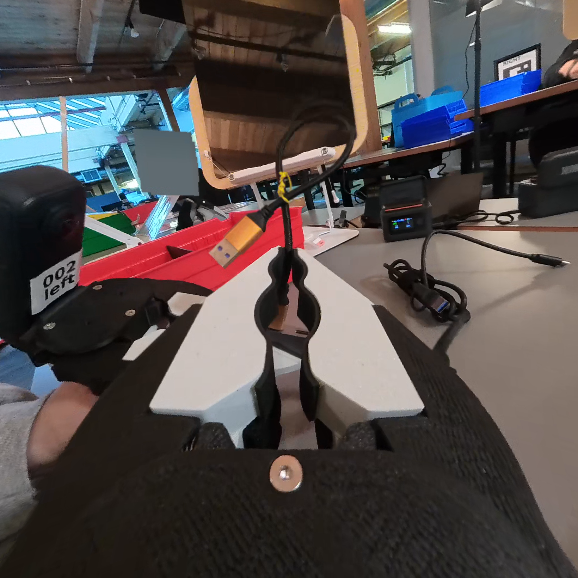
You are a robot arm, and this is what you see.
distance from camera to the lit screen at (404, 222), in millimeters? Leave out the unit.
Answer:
453
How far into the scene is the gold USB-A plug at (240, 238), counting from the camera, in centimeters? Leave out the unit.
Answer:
13.6
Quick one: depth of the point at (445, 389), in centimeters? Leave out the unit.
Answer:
7.0
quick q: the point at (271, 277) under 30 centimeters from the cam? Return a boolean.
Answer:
True
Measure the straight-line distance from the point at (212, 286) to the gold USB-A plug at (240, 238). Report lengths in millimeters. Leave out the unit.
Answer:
218
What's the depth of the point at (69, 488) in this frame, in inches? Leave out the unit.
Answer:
2.1
